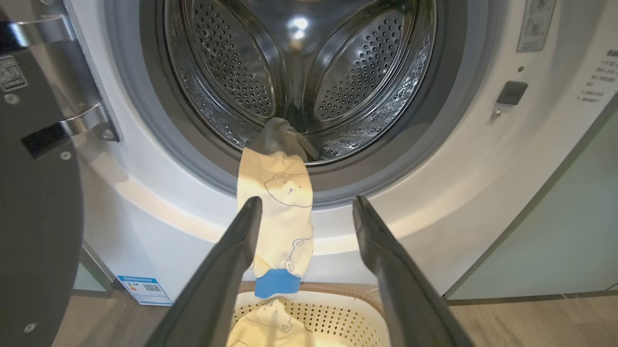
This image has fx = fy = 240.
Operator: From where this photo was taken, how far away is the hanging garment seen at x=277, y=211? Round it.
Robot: roughly 31 cm
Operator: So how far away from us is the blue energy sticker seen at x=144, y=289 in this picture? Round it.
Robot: roughly 43 cm
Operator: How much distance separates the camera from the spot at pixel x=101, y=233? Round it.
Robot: roughly 32 cm
